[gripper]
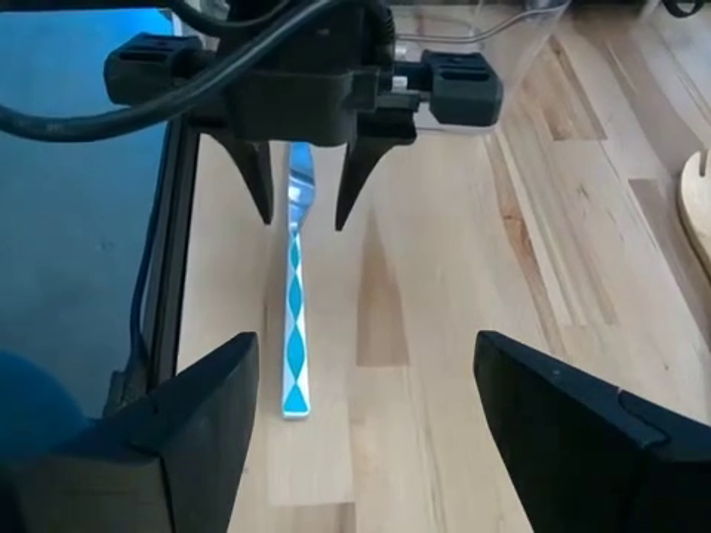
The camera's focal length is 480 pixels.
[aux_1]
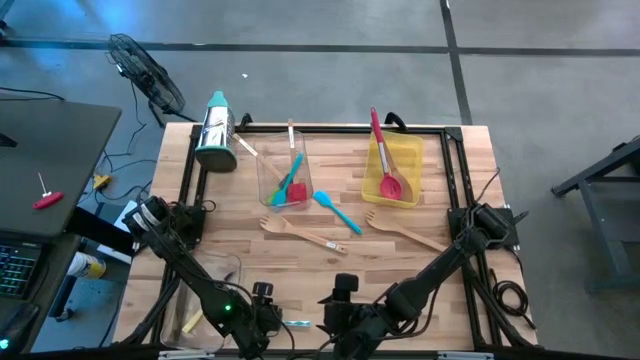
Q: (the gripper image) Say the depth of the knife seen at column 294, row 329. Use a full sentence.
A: The knife seen at column 294, row 329 is at a depth of 27.3 centimetres.
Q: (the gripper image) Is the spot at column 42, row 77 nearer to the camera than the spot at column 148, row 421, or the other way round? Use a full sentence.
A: Of the spot at column 42, row 77 and the spot at column 148, row 421, the one nearer the lens is the spot at column 148, row 421.
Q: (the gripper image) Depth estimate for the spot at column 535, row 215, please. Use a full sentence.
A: Seen from the camera, the spot at column 535, row 215 lies at a depth of 34.1 centimetres.
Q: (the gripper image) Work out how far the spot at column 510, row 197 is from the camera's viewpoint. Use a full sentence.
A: The camera's distance to the spot at column 510, row 197 comes out to 34.7 centimetres.
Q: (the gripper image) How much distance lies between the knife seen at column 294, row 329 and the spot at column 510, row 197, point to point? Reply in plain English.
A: Straight-line distance, the knife seen at column 294, row 329 to the spot at column 510, row 197: 18.4 centimetres.
